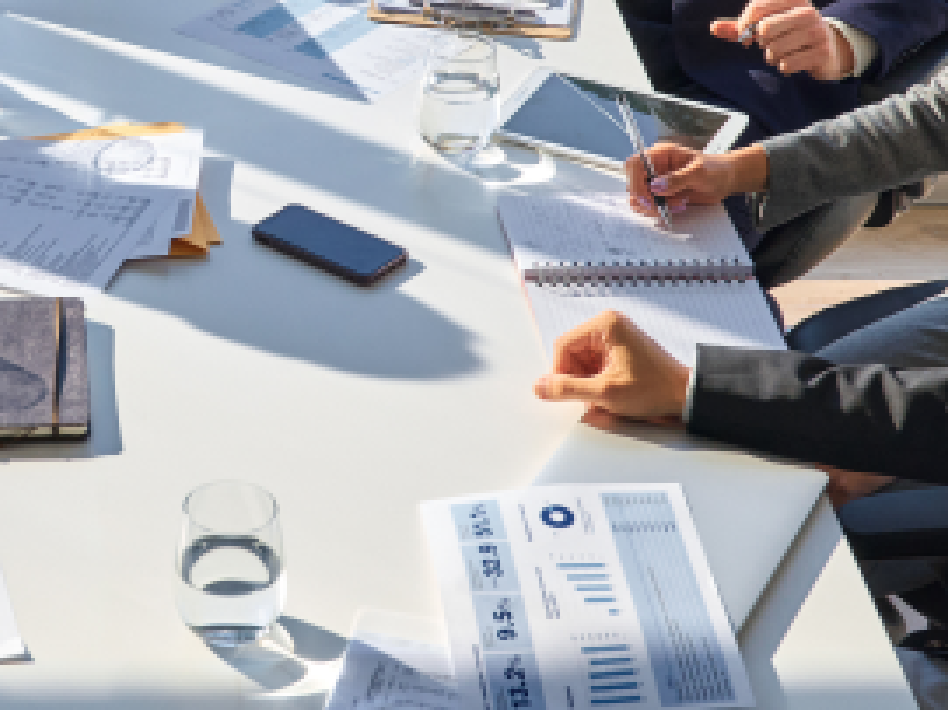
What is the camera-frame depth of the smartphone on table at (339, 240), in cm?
208.2
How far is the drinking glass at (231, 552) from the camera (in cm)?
155.1
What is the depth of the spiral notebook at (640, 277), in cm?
209.0
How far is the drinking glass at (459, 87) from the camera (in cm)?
228.3
